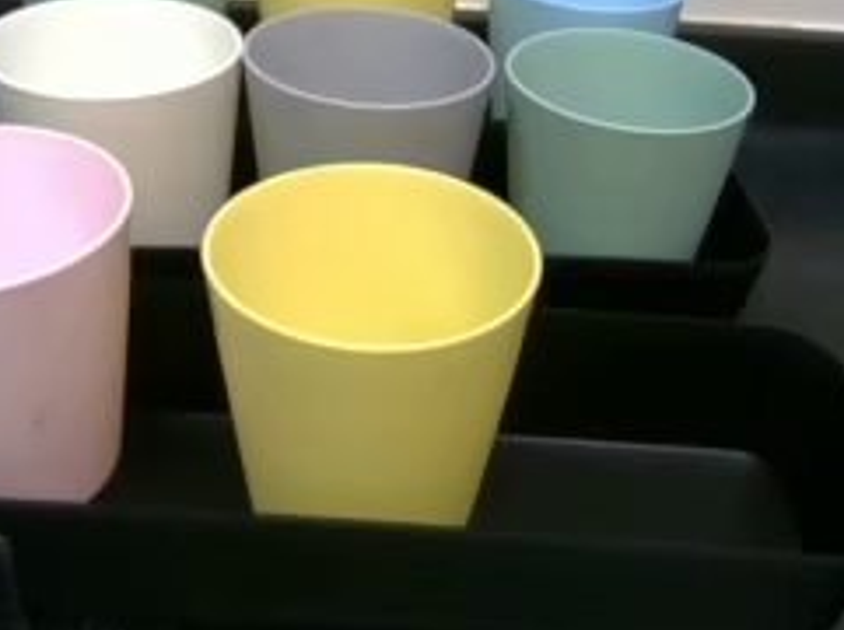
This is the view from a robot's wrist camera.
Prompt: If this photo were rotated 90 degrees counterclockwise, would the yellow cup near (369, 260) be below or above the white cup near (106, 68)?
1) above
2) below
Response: 1

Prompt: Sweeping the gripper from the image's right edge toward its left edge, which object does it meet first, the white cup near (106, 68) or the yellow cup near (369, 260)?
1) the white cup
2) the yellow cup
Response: 2

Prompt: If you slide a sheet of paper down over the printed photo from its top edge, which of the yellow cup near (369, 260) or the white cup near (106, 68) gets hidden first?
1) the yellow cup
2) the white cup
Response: 2

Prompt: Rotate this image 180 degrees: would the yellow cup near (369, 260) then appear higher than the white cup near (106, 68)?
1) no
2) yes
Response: 2

